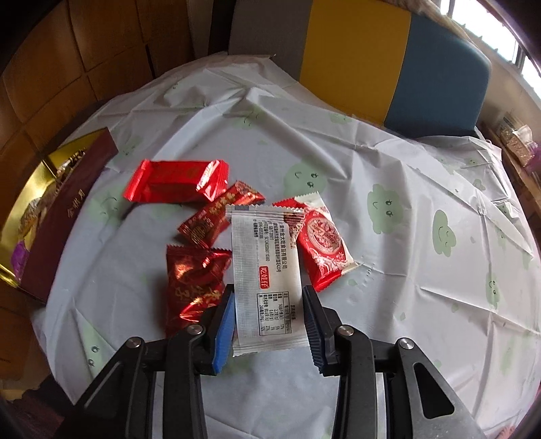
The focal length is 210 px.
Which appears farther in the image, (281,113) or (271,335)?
(281,113)

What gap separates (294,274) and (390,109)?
821mm

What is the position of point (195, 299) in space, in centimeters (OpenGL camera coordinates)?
(-5.0, -4.3, -13.1)

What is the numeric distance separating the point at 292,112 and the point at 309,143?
0.306 feet

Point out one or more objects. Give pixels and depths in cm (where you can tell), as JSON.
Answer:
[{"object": "tablecloth", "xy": [371, 169], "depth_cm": 22.8}, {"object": "white packet", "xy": [264, 266], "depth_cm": 10.9}, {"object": "plump pillow pack", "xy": [176, 180], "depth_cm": 19.1}, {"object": "gold tray", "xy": [19, 216]}]

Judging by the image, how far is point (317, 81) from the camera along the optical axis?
0.637m

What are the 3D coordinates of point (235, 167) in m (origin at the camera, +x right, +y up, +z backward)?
(-0.037, 0.077, -0.223)

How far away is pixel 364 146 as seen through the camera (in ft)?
0.808

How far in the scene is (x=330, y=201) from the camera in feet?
0.670

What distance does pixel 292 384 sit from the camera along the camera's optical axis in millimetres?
123

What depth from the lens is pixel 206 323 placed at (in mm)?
84

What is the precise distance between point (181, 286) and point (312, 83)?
85.9 cm

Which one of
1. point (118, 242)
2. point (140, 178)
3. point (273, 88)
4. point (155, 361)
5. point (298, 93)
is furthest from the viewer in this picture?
point (298, 93)

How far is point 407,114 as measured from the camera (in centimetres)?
55.5

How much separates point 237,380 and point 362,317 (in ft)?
0.356

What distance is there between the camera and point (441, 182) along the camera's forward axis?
0.226 m

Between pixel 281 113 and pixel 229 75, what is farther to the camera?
pixel 229 75

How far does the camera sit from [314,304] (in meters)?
0.097
